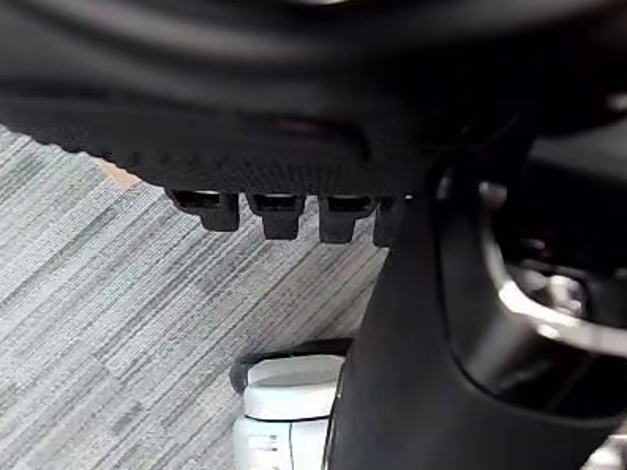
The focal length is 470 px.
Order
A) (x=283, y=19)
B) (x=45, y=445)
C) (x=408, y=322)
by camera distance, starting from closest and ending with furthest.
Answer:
(x=283, y=19)
(x=408, y=322)
(x=45, y=445)

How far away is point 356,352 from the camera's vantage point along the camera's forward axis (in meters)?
0.090

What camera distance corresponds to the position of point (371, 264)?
24.37 inches

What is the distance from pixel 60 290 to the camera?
60.5 cm

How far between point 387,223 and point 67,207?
2.029 ft

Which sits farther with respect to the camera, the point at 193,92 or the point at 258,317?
the point at 258,317

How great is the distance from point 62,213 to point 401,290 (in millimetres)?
659

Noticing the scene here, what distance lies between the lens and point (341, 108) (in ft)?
0.161

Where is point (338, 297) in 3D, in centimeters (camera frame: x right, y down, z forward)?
(3.3, 8.2, 60.9)

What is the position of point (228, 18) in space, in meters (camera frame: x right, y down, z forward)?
(-0.008, -0.019, 0.044)

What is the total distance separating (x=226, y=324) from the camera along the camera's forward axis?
60.0cm

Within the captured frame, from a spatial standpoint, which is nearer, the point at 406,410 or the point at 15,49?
the point at 15,49

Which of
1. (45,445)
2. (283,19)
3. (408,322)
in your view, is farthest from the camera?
(45,445)

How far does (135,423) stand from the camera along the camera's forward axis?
1.876ft

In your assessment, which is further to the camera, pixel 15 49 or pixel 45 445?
pixel 45 445

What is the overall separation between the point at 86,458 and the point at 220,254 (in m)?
0.301

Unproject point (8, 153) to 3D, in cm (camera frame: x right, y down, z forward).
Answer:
(-40.8, -10.7, 64.4)

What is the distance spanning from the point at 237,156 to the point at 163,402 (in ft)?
1.933

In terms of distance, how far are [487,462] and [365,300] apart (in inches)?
21.51

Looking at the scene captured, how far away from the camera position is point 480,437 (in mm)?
60

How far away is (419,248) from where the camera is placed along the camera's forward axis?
2.39 inches

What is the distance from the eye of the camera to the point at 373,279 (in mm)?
614

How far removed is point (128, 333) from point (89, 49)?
0.607 m
